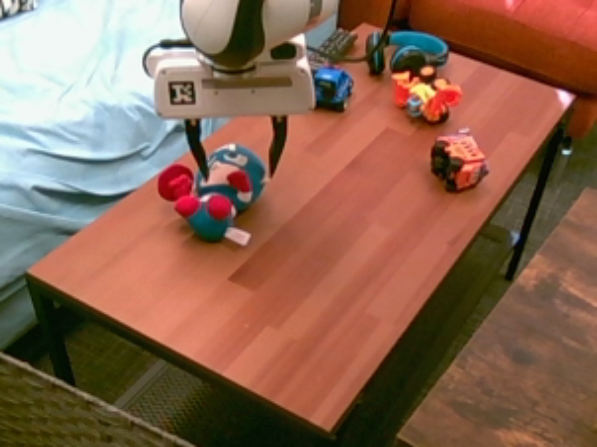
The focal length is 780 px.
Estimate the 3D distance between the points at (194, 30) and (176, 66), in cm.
16.8
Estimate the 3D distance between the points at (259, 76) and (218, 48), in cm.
18.4
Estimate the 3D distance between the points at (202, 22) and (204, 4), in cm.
1.7
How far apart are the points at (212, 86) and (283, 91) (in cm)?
8.7
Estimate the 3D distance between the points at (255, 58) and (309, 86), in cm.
18.6
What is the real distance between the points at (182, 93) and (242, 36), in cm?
22.2
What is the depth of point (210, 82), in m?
0.944
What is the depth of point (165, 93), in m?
0.946
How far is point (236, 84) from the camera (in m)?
0.950
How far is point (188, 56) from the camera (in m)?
0.931
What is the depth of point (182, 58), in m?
0.931
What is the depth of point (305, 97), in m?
0.968
